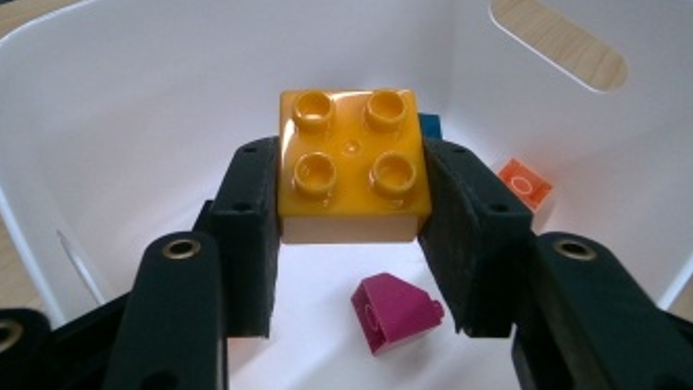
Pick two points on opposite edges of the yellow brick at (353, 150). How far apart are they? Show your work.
Actual span: about 3.4 cm
Edges: (353, 92), (353, 240)
Span in pixels = 240 - 92 = 148 px
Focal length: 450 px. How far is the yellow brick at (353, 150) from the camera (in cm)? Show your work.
Depth = focal length * actual span / span in pixels = 450 * 3.4 / 148 = 10.3 cm
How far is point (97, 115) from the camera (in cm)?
18.6
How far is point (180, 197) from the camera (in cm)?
26.4
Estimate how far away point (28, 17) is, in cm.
36.3
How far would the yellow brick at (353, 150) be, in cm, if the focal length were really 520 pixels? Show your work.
Depth = focal length * actual span / span in pixels = 520 * 3.4 / 148 = 11.9 cm
